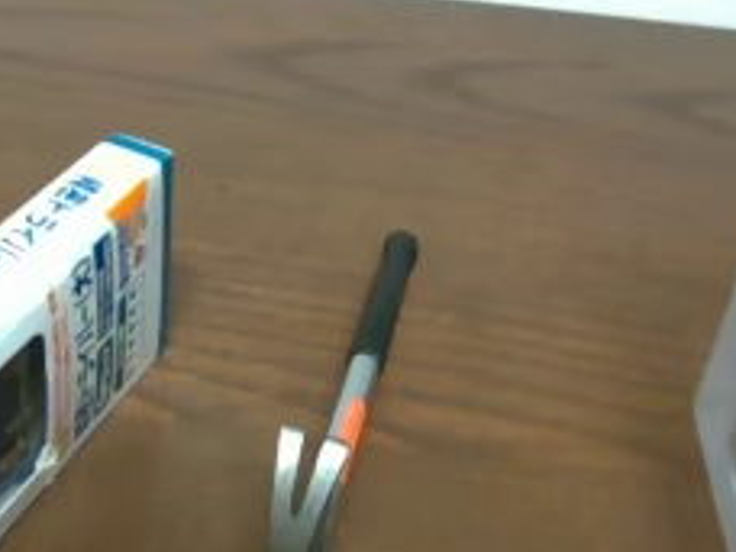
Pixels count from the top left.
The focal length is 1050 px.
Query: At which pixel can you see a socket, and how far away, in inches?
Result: I can't see the socket here.
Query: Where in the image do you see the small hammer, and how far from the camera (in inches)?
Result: column 327, row 460, 9.3 inches
